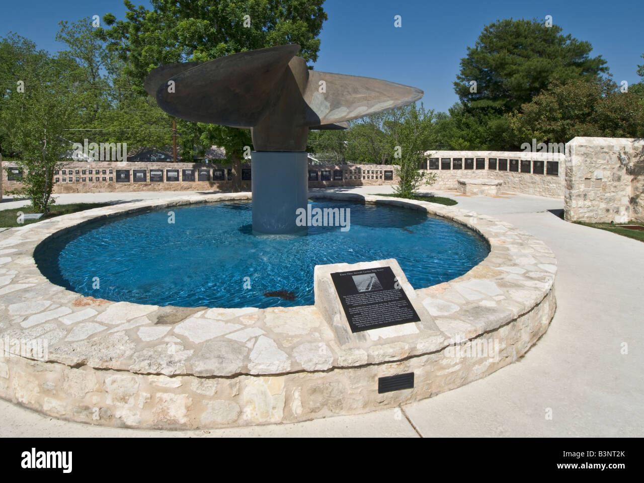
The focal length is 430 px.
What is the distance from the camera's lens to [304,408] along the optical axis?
373 cm

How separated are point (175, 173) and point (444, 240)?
47.8ft

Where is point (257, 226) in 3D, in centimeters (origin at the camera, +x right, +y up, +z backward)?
(-143, 33, -960)

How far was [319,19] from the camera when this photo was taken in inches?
770

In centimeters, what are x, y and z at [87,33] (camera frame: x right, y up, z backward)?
(-2101, 1862, -3867)

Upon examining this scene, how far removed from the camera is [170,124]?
33589 mm

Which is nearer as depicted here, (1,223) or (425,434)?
(425,434)

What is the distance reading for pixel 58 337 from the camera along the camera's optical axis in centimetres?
396

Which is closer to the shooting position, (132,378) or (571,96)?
(132,378)

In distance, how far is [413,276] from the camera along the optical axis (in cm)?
708

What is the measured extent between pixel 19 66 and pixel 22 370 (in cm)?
4145

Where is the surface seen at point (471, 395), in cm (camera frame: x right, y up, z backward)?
(143, -147, -411)

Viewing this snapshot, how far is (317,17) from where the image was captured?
1947 centimetres

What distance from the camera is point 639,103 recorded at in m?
18.2

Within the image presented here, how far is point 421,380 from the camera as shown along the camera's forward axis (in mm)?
4037

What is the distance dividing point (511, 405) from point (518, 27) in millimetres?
38898

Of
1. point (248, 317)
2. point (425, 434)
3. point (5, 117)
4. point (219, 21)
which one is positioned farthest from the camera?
point (219, 21)

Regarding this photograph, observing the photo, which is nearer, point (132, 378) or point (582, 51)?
point (132, 378)

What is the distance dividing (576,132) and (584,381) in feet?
65.6

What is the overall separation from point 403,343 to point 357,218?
27.8 feet

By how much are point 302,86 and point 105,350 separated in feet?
22.1

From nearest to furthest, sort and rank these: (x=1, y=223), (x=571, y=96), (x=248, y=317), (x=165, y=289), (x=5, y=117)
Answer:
(x=248, y=317) < (x=165, y=289) < (x=1, y=223) < (x=5, y=117) < (x=571, y=96)

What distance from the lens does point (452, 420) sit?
3.74 metres
